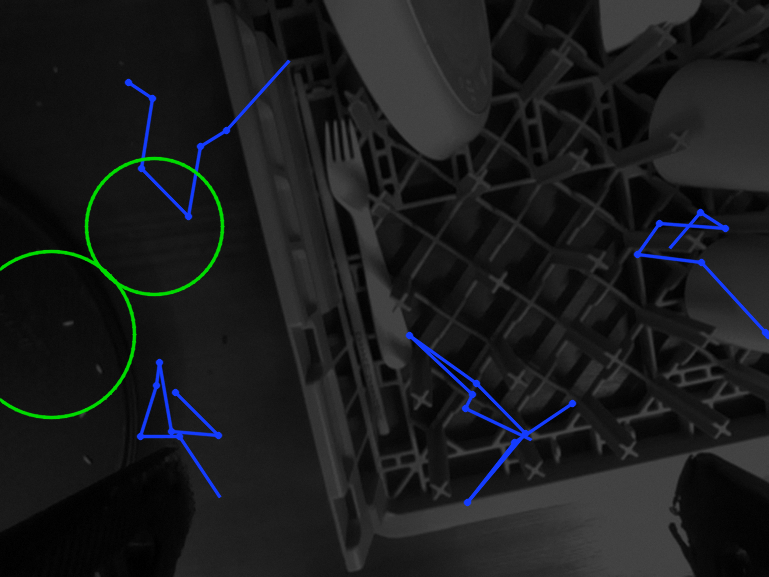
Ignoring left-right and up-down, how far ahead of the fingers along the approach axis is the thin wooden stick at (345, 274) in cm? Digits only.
23.7
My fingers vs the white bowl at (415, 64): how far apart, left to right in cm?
0.8 to the left
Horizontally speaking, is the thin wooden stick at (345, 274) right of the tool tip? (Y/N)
N.
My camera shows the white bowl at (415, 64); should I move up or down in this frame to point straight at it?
up
